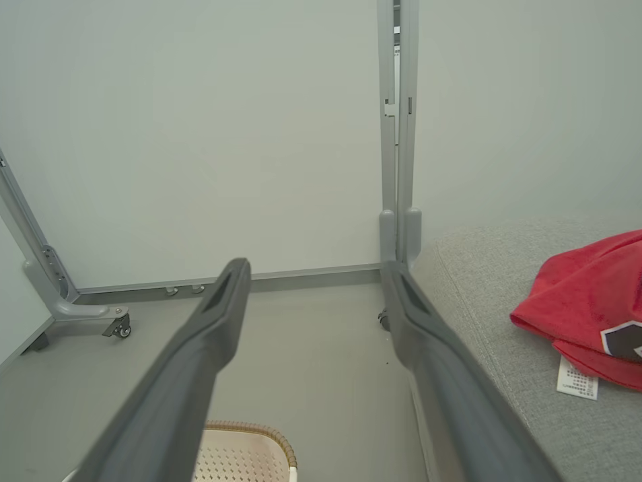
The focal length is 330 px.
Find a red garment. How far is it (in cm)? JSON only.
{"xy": [628, 303], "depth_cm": 20.9}
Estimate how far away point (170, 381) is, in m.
0.068
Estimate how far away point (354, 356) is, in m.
0.728
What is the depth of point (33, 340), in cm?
81.3
